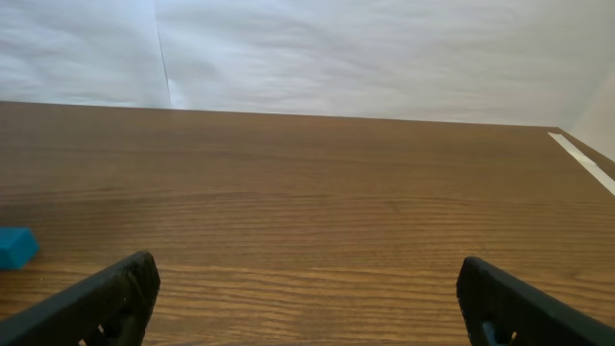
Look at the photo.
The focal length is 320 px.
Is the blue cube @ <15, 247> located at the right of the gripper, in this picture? Nope.
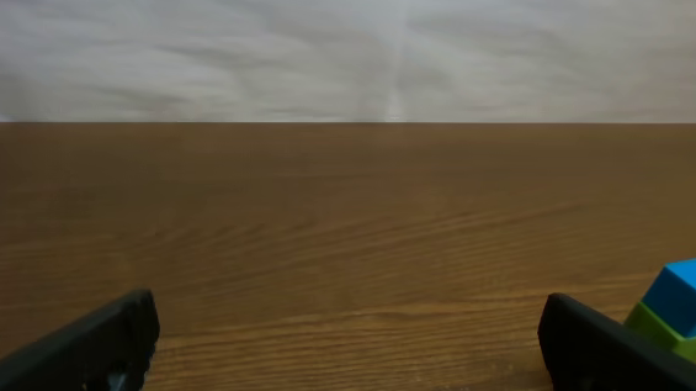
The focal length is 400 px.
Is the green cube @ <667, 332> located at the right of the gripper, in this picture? Yep.
